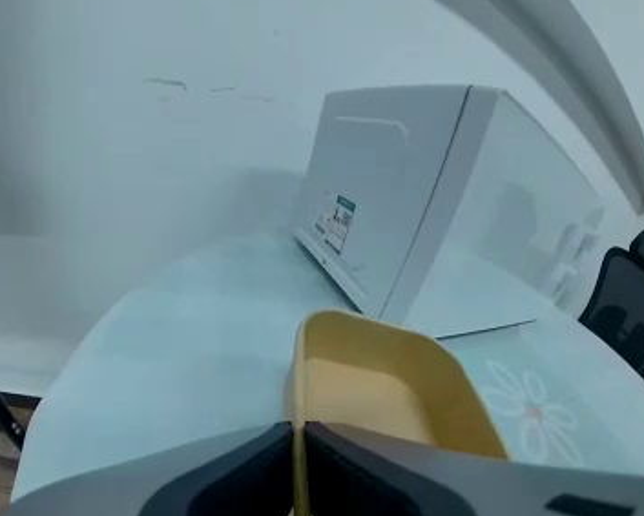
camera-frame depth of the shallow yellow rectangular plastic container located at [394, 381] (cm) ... 17.6
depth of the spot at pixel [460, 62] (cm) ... 56.7
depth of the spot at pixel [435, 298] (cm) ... 25.4
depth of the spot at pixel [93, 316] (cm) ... 52.7
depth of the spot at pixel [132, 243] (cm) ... 50.2
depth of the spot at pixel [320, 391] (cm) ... 15.1
